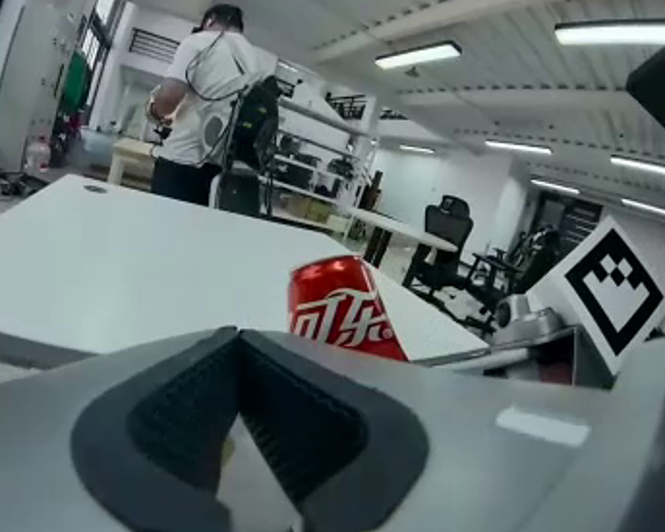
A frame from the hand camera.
Q: How far does the can near 348,306 sit from the tabletop near 101,258 (centimeters)?
A: 30.6 cm
Q: How far does the point at 302,256 sit from the point at 339,49 (centimeters)?
A: 387.4 cm
Q: How far does the point at 318,200 sit from the point at 470,180 (centimeters)?
A: 290.1 cm
Q: How far does the point at 221,37 sit from the point at 292,26 (centimeters)?
A: 309.3 cm
Q: Order the tabletop near 101,258 and the can near 348,306 by distance to the camera: which is closest?
A: The can
Q: Find the distance between the point at 339,49 and the camera. Report lengths in centimeters.
A: 332.2 cm
Q: Need to know the nearer one: the point at 470,180 or the point at 292,26.
A: The point at 292,26
